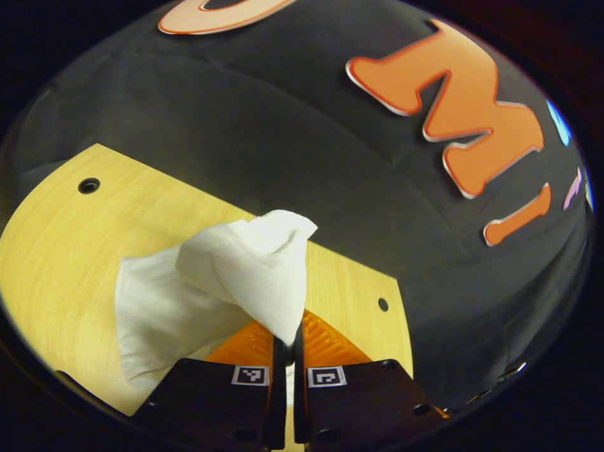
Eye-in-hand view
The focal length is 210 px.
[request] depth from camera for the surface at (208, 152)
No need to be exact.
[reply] 32 centimetres
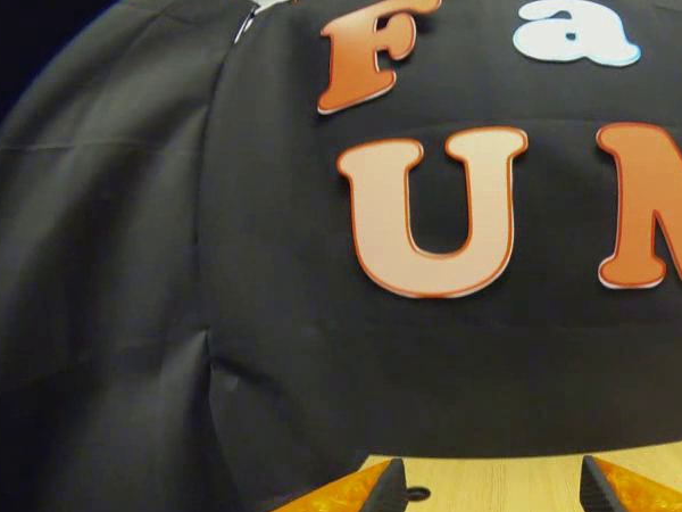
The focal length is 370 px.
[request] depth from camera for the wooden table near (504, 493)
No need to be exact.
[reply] 45 centimetres
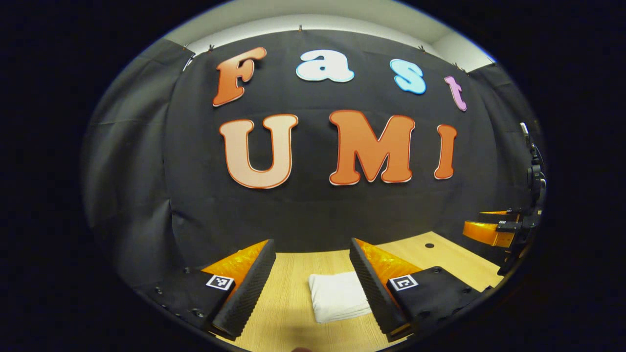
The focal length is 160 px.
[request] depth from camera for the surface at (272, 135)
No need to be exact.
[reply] 49 centimetres
